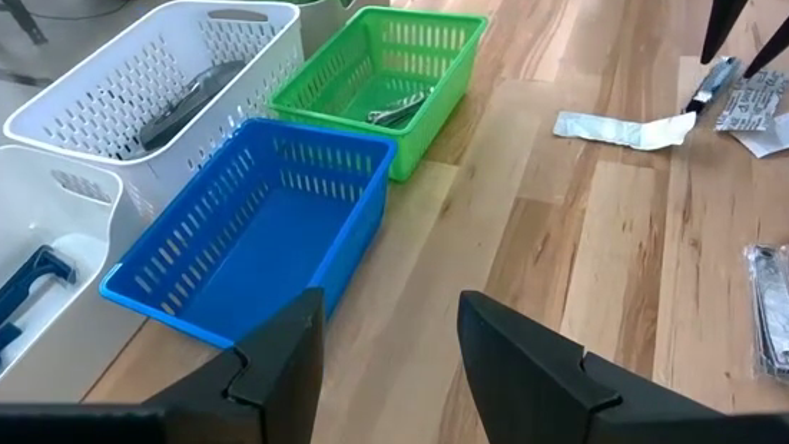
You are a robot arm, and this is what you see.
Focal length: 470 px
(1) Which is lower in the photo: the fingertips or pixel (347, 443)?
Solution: Pixel (347, 443).
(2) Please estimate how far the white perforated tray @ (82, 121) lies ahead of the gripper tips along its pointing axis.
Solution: 27.0 centimeters.
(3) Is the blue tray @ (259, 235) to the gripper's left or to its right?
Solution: Left.
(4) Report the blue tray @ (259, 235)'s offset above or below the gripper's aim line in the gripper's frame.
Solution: Down by 5.3 centimeters.
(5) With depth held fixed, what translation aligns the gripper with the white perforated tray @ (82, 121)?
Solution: Left by 22.0 centimeters / up by 1.8 centimeters.
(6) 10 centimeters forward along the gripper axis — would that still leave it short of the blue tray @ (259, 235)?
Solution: Yes.
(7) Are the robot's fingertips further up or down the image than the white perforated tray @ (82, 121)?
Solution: Down.
